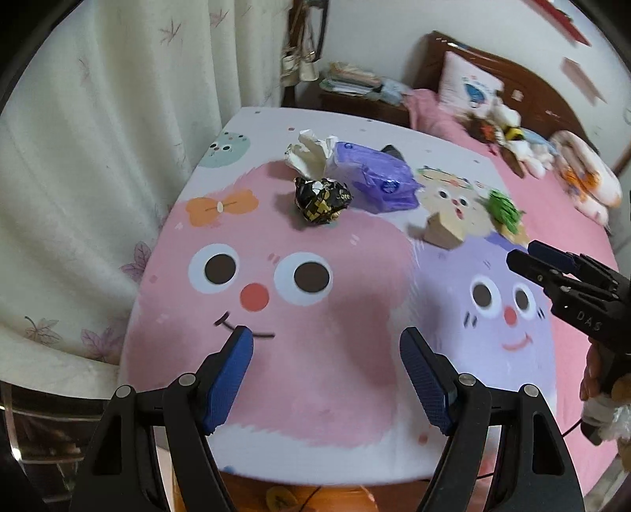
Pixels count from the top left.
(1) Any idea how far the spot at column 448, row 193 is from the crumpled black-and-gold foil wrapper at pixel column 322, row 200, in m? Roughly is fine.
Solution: around 0.25 m
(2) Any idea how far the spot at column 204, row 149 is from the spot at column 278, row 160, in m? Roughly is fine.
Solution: around 0.21 m
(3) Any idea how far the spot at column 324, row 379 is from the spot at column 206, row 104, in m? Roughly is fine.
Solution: around 0.53 m
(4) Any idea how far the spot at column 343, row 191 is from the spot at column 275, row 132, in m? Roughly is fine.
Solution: around 0.24 m
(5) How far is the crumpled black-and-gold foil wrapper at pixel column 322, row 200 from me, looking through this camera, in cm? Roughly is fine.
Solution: around 29 cm
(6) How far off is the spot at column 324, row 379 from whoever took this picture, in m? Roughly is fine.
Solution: around 0.23 m
